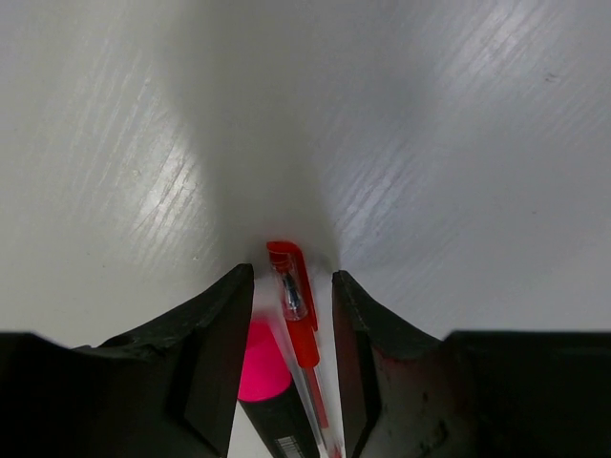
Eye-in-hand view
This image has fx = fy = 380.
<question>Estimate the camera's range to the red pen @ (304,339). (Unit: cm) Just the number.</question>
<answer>16</answer>
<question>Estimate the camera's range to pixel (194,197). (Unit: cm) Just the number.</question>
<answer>13</answer>
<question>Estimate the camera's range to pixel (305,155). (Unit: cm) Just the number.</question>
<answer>13</answer>
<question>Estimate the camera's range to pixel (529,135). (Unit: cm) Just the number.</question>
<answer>13</answer>
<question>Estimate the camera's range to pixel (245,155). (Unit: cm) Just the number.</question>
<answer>13</answer>
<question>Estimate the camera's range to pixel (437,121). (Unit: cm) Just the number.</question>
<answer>13</answer>
